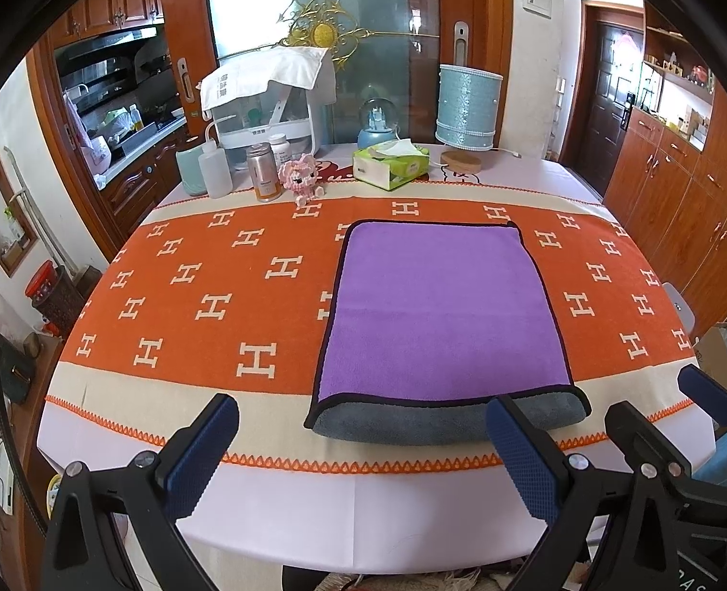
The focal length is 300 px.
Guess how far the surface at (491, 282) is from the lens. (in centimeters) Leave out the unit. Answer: 37.5
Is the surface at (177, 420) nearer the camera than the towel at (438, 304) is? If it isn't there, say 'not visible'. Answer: Yes.
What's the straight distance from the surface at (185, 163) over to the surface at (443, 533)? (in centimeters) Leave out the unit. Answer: 78.1
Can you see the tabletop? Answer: Yes.
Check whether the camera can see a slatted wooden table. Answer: No.
